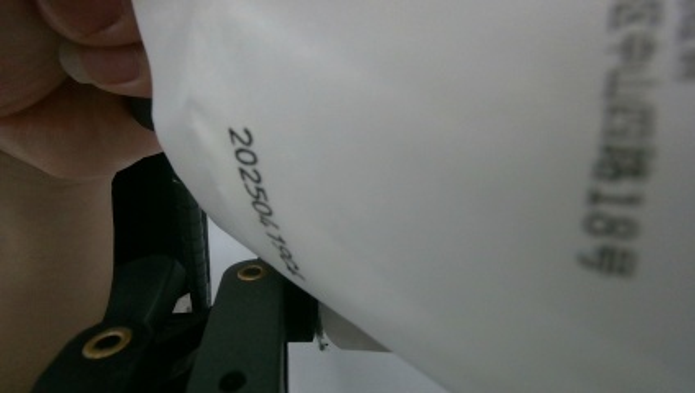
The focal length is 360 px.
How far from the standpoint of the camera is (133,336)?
73 mm

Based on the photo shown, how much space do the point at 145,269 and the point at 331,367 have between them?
20.3cm

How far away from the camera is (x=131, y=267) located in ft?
1.015

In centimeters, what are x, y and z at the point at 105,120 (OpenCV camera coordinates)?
(-8.4, -2.6, 12.3)

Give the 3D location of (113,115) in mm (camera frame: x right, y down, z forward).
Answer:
(-81, -28, 124)

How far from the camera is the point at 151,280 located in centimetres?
29.4

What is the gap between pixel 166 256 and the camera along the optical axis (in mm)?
316

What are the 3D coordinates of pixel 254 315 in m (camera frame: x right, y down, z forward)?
(-0.021, 0.027, 0.080)

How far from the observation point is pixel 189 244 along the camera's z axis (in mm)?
316

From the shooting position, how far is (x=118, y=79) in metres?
0.104

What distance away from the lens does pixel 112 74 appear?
0.339 feet

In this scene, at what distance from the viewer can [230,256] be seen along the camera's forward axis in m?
0.315

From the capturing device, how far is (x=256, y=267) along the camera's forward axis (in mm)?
98
